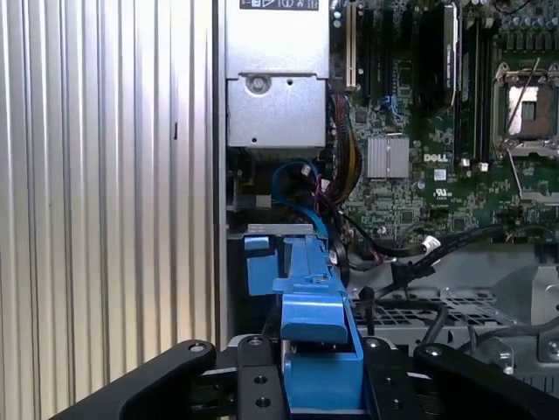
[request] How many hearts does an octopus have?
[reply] Three hearts
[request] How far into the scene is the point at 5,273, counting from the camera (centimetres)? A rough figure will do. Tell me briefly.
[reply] About 38 centimeters.
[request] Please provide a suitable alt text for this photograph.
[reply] A robot gripper is positioned at a blue plastic part inside an open Dell computer beside a ridged metallic surface.
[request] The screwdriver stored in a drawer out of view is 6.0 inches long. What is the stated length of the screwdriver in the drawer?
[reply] The screwdriver is stated to be 6.0 inches long.
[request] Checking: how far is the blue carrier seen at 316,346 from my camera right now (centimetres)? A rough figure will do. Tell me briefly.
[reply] About 11 centimeters.
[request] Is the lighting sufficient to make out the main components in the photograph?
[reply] Yes, the scene is lit well enough for the main components to be seen clearly.
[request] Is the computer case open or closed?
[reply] Open, with its interior exposed
